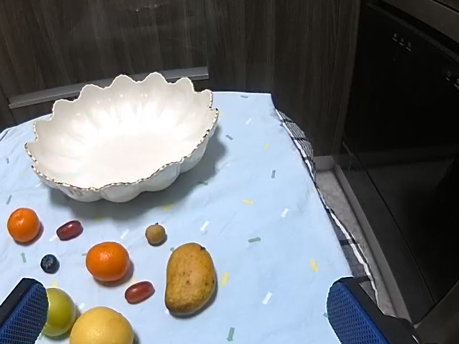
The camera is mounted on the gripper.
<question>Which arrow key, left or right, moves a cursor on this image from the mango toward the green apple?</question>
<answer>Left</answer>
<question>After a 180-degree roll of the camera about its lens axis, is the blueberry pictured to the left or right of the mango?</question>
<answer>Right</answer>
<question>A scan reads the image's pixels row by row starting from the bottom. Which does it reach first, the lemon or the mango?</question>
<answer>The lemon</answer>
